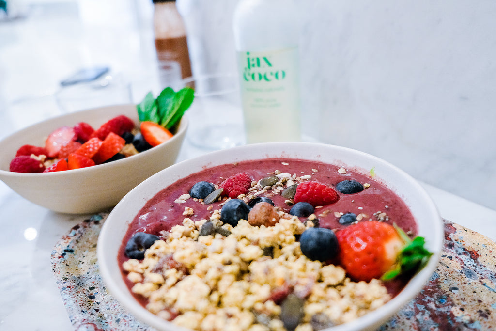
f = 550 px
Report the depth value at the hazelnut seen at (x=263, y=214).
Somewhere near 27 cm.
How much distance lies between the fresh raspberry seen at (x=315, y=193) and the hazelnut seen at (x=263, y=214), point to point?
Just about 3 cm.
If I drew a straight line from the whole strawberry seen at (x=378, y=250) to the green mint sprig seen at (x=165, y=106), how long would it be?
Roughly 22 cm.
Estimate how far from the lens the whole strawberry seen at (x=378, y=250) is.
It's 24 cm away.
Where along the depth axis is the fresh blueberry seen at (x=318, y=244), counting from the camera?
Around 24 cm.
